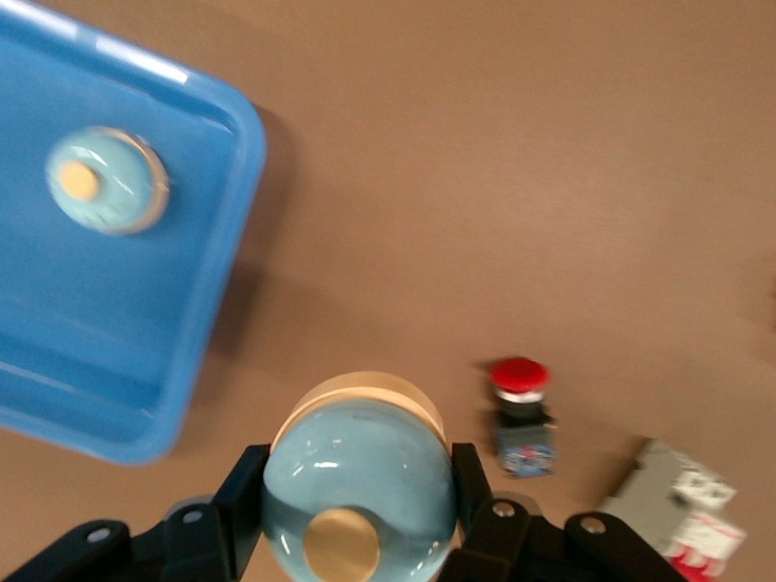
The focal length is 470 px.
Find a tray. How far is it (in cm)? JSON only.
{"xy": [106, 315], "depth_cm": 32.7}
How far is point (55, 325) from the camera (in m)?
0.328
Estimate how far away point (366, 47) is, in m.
0.291
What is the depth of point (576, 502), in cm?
36.5
